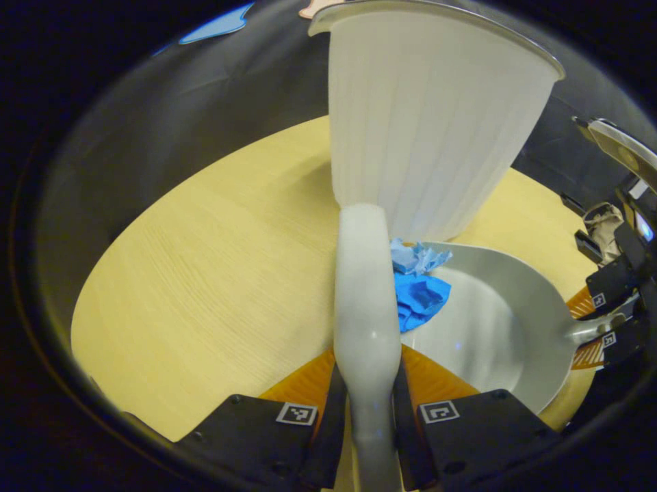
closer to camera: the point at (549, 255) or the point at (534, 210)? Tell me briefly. The point at (549, 255).
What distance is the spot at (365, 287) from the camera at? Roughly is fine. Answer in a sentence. I'd say 12 centimeters.
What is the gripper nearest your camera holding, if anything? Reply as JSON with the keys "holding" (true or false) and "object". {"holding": true, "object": "smooth whitish-grey handle"}
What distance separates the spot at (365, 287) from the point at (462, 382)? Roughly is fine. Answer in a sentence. My estimate is 8 centimeters.
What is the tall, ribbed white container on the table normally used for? It is normally used as a bin for holding rubbish.
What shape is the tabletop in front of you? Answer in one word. Round
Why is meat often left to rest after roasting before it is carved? Resting helps the meat keep more of its juices when it is cut.
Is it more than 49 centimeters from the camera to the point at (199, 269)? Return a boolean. false
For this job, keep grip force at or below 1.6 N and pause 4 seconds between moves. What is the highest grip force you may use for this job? 1.6 N
